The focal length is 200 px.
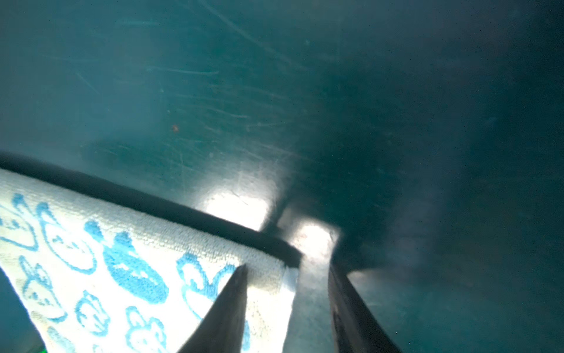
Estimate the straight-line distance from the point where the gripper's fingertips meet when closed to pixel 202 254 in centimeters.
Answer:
4.0

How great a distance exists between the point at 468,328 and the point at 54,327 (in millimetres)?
297

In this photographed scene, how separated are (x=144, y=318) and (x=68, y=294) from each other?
67 millimetres

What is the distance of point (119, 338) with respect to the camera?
0.489 ft

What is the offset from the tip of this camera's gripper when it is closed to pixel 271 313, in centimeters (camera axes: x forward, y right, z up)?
(0.5, -0.5, -1.9)

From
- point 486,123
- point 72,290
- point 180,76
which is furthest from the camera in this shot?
point 72,290

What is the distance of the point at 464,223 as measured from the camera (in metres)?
0.071

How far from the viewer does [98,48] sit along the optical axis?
0.089 meters

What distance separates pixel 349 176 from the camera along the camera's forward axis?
7.7 cm

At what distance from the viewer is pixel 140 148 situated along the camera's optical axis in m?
0.101

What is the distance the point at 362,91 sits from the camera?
0.066 m

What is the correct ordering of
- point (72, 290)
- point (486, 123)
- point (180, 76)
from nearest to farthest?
1. point (486, 123)
2. point (180, 76)
3. point (72, 290)

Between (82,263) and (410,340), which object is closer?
(410,340)

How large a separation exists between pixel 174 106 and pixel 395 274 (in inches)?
4.66

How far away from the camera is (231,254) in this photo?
96 millimetres

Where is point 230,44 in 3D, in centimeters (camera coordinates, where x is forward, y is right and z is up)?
(7.3, -2.0, 4.2)

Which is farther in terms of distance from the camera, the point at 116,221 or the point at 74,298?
the point at 74,298

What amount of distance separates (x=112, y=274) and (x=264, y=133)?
5.08 inches

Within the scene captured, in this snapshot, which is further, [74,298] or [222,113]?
[74,298]

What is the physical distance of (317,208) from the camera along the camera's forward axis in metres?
0.085

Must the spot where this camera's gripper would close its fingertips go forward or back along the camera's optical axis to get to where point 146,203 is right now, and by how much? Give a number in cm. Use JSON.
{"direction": "forward", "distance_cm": 1.9}

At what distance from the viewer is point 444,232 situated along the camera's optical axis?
0.243 feet

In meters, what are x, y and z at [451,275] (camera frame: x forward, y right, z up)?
(0.079, 0.067, -0.041)

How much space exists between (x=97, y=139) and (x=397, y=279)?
16.3 centimetres

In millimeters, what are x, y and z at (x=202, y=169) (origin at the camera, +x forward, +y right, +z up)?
(94, -38, -2)

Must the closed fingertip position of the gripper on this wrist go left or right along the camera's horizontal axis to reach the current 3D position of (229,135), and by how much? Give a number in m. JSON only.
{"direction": "left", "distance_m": 0.022}

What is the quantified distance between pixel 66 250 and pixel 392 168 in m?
0.190
